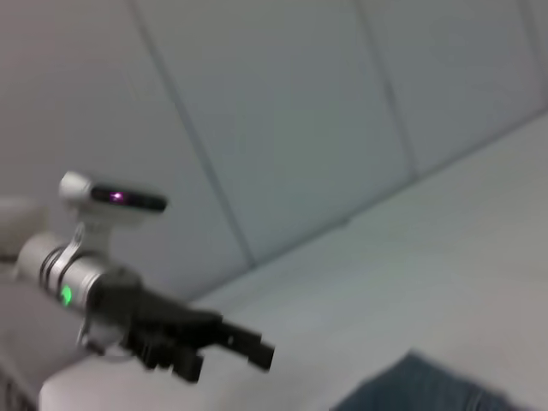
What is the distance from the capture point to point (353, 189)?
1009 millimetres

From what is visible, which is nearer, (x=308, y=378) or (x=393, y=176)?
(x=308, y=378)

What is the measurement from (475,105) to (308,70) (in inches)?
15.15

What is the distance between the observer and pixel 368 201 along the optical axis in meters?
1.026

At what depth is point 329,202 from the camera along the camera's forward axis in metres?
0.993

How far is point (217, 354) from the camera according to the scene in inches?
27.63

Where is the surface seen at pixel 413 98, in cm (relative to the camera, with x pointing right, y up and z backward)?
(26.1, 21.1, -101.7)

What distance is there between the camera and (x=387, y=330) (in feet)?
1.969

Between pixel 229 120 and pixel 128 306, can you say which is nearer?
pixel 128 306

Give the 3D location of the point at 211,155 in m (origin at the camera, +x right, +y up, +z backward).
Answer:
(-0.115, 0.089, -0.886)

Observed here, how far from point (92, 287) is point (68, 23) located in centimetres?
48.8

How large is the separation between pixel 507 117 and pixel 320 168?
1.464ft

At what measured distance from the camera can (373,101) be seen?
0.987 metres

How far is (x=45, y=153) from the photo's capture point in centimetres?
79.0

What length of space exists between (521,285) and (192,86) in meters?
0.570

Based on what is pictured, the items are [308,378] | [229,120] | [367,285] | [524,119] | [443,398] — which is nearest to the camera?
[443,398]

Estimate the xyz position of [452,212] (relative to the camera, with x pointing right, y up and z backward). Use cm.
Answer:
(28.5, -0.9, -85.6)

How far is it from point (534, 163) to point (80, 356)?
849 mm

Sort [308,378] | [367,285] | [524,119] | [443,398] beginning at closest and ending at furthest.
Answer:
[443,398]
[308,378]
[367,285]
[524,119]

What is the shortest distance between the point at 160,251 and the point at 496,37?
778 mm

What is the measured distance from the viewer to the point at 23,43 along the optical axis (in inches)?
30.06

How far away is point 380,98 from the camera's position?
99.1 centimetres
